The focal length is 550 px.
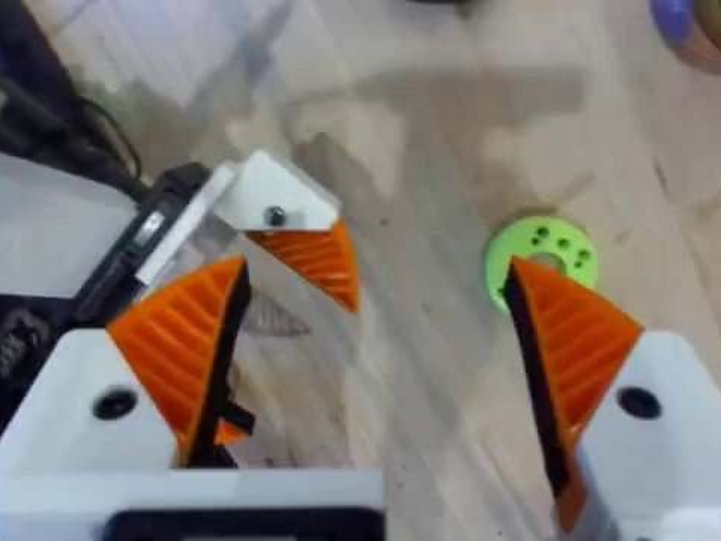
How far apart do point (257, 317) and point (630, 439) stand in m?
0.407

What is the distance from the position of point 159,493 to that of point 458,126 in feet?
1.242

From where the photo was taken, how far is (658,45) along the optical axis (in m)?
0.397

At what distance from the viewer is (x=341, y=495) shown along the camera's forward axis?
0.095 m

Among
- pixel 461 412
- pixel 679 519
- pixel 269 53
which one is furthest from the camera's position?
pixel 461 412

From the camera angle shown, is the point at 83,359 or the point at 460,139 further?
the point at 460,139

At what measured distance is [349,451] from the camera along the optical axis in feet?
1.733

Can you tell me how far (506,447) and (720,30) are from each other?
372 millimetres

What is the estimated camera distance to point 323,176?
44.6 cm

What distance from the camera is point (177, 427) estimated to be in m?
0.119

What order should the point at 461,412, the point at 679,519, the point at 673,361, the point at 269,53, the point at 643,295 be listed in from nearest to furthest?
the point at 679,519 < the point at 673,361 < the point at 269,53 < the point at 643,295 < the point at 461,412

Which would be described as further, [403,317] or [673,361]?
[403,317]

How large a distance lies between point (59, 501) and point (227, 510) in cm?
3.1

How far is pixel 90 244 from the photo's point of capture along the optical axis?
0.253 meters

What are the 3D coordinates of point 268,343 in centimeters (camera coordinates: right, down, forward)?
(-8.4, 6.6, 49.8)

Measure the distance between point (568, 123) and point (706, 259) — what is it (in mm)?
162

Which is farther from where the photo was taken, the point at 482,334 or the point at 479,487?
the point at 479,487

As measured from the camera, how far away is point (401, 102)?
424 millimetres

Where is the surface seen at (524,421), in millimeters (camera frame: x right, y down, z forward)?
(151, 139, 505)

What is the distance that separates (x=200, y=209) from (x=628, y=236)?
34.6 centimetres

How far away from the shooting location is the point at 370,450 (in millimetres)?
526

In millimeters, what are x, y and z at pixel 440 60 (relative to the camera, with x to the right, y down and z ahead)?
(60, -158, 412)

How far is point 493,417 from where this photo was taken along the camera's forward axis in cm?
50.5
